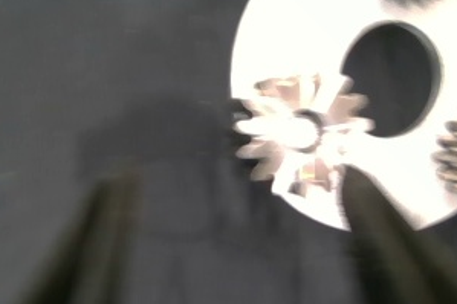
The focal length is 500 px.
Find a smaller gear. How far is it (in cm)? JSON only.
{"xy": [303, 107], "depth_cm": 19.4}
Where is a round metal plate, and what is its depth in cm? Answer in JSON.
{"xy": [317, 6], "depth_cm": 21.0}
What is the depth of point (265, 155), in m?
0.194
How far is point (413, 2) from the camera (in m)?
0.213
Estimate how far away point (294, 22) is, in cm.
21.0
